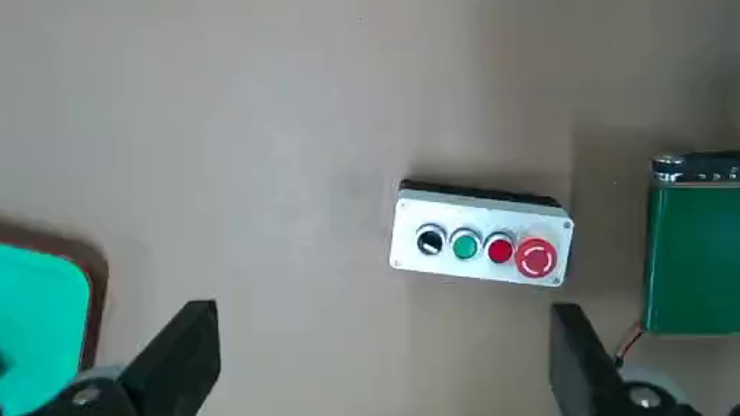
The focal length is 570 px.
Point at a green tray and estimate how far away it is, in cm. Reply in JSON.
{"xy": [26, 296], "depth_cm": 60.4}
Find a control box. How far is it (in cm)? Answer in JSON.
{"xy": [452, 230], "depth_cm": 53.6}
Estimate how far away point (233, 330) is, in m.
0.628
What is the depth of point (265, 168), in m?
0.594
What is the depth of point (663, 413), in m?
0.092
